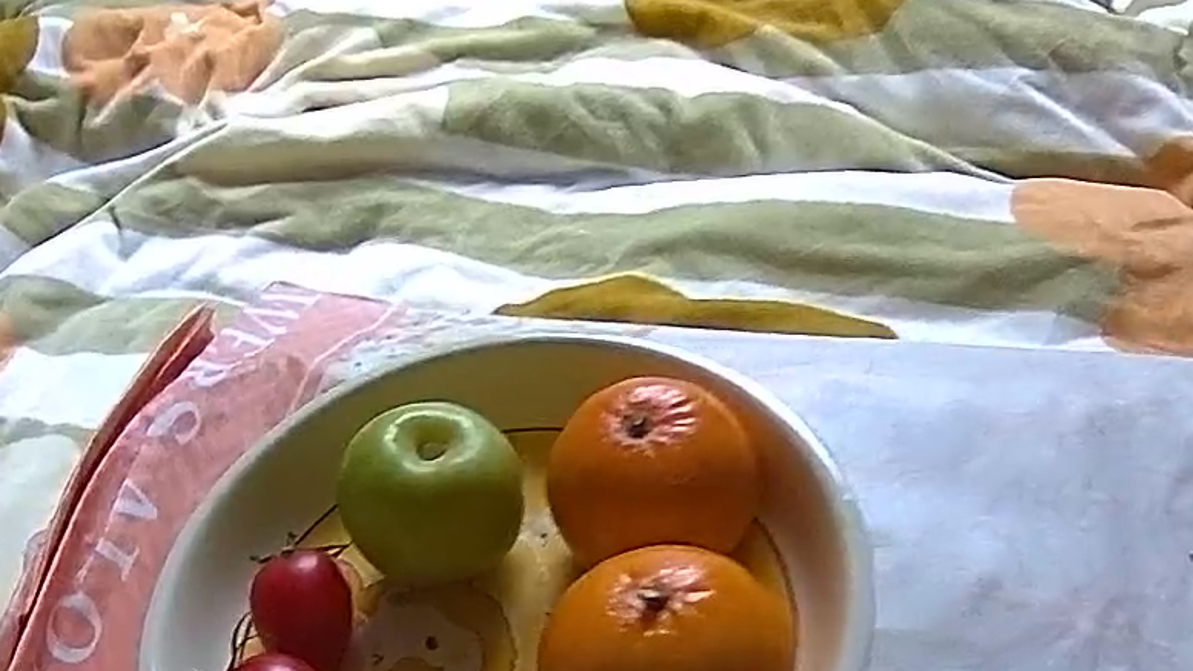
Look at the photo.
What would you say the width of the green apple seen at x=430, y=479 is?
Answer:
5.2 cm.
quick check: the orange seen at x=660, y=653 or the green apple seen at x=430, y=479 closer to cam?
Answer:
The orange.
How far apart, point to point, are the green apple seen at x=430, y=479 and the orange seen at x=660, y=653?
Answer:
8.7 cm.
